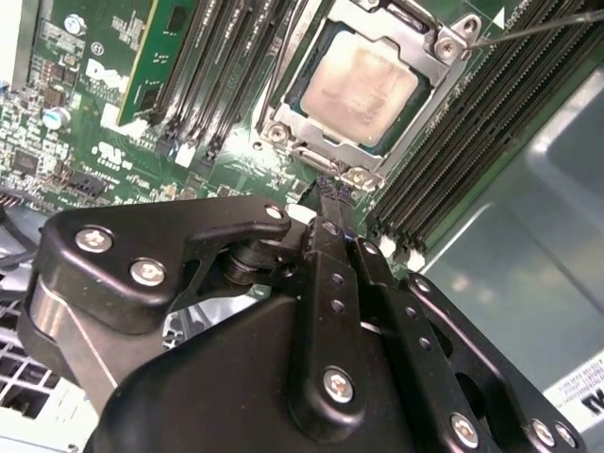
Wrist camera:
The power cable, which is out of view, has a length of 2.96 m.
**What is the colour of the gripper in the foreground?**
The gripper is predominantly black.

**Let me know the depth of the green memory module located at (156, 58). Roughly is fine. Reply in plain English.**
Depth: 0.15 meters.

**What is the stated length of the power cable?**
2.96 m

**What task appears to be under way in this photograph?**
A gripper appears to be working on the components of a computer's circuit board.

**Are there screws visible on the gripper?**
Yes, there are.

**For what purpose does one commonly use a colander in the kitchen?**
A colander is commonly used to drain water from foods such as pasta or washed vegetables.

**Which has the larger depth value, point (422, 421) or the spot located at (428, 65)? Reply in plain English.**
That's the spot located at (428, 65).

